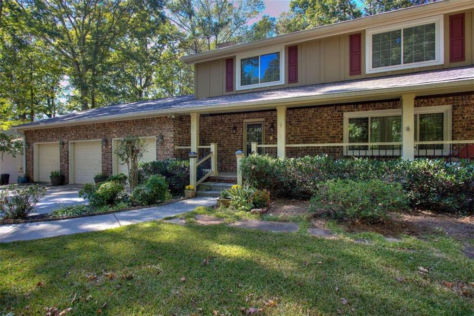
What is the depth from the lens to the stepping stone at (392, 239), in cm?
394.2
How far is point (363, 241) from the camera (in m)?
3.865
